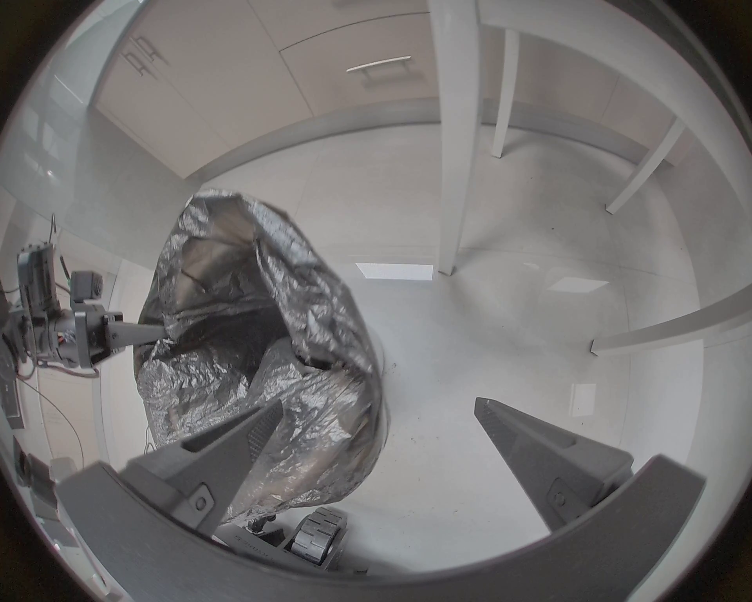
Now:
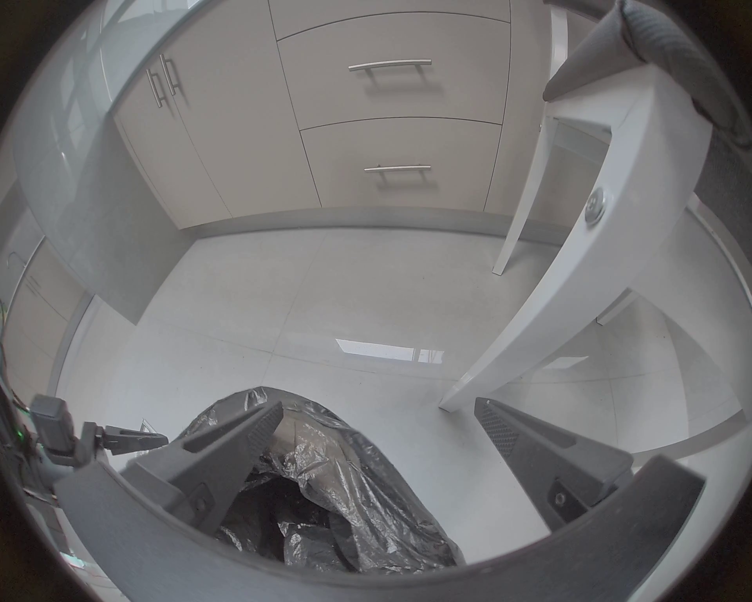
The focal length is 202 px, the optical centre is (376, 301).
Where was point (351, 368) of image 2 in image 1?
[355, 247]
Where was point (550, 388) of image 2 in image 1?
[554, 262]
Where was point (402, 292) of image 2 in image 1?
[399, 178]
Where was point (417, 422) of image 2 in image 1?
[417, 287]
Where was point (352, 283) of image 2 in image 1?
[351, 178]
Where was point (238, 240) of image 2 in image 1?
[241, 171]
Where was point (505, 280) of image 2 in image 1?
[505, 162]
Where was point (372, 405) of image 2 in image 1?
[374, 275]
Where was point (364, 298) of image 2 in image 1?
[363, 188]
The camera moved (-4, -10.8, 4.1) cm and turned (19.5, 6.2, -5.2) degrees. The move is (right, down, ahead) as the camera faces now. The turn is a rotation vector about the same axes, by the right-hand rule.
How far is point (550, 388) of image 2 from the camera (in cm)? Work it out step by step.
In image 1: (554, 262)
Lens distortion: too large to triangulate
Depth ≈ 31.7 cm
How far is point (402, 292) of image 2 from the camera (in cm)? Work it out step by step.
In image 1: (399, 178)
Lens distortion: too large to triangulate
Depth ≈ 48.7 cm
